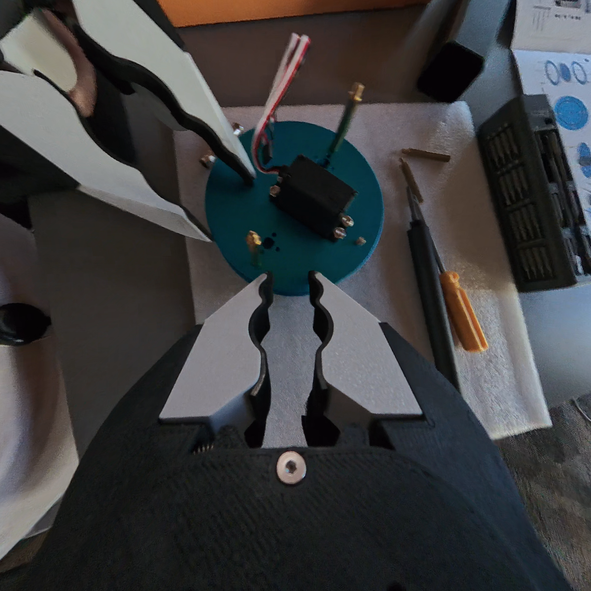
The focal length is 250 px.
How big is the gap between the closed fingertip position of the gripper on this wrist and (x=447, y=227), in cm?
16.7

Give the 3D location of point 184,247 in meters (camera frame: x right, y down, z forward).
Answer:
(-0.087, -0.037, 0.195)

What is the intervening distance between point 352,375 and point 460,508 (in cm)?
3.5

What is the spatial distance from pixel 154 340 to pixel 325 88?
10.50 inches

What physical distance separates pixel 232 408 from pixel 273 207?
132mm

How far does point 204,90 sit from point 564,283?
28.9cm

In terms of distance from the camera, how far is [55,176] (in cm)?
10.6

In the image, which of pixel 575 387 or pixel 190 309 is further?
pixel 575 387

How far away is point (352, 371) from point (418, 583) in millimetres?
43

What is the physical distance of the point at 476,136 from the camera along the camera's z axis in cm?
24.7

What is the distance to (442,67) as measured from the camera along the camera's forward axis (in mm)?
223

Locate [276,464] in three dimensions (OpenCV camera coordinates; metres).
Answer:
(-0.004, 0.035, 0.051)

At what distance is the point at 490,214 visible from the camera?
23.4 centimetres

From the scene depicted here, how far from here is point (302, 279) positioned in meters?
0.16

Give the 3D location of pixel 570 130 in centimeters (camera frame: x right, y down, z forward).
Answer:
(28.9, -17.4, 26.1)

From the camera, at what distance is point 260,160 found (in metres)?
0.17

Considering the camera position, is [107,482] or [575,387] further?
[575,387]

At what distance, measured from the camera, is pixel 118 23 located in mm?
105

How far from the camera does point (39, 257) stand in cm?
18.1

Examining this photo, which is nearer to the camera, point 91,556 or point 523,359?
point 91,556

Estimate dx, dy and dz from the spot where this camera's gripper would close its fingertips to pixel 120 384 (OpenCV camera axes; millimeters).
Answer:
(-123, 77, 24)

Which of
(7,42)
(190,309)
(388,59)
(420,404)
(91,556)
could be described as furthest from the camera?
(388,59)

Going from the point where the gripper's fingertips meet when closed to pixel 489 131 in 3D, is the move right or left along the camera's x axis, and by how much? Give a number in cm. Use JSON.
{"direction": "right", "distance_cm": 18.6}

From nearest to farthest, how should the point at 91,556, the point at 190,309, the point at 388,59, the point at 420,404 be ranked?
the point at 91,556 < the point at 420,404 < the point at 190,309 < the point at 388,59

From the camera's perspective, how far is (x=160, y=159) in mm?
201

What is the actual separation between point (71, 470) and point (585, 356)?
1.576ft

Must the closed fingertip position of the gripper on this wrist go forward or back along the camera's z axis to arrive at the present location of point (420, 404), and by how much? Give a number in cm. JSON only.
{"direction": "back", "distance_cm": 8.7}
